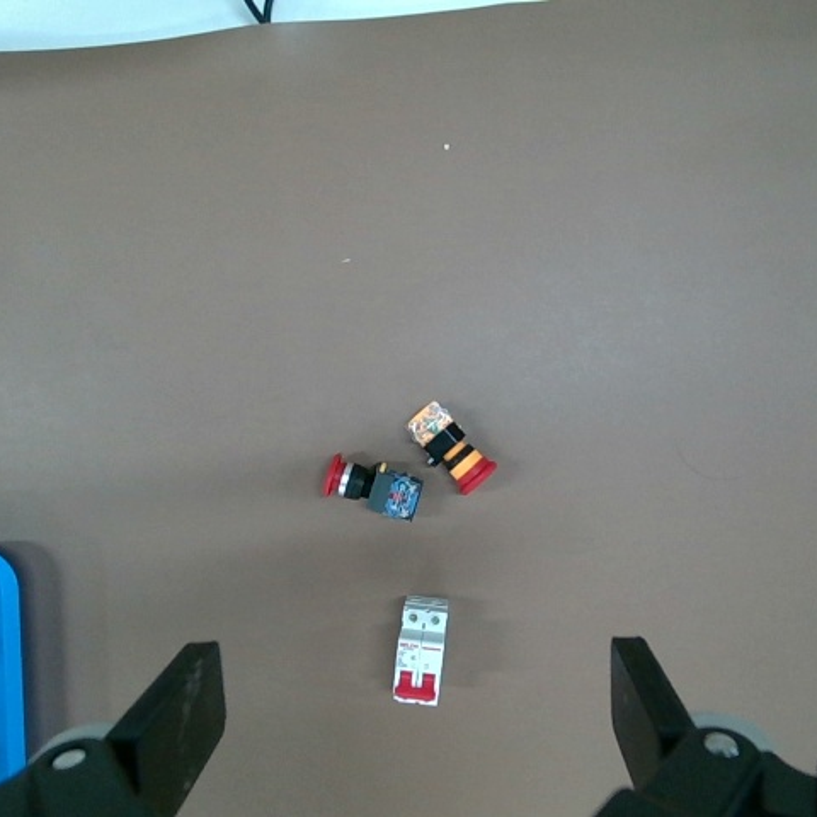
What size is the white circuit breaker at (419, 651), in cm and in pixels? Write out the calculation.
Physical span: about 8.2 cm
Endpoints: (414, 704), (426, 597)
Span in pixels = sqrt((426 - 414)^2 + (704 - 597)^2) = 108 px
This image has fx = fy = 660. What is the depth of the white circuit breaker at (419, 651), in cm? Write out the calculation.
Distance = focal length * physical span / span in pixels = 660 * 8.2 / 108 = 50.1 cm
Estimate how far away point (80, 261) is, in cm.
56.3
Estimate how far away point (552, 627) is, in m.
0.566
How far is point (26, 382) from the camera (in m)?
0.566
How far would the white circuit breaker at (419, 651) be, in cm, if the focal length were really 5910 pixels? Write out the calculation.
Distance = focal length * physical span / span in pixels = 5910 * 8.2 / 108 = 448.7 cm
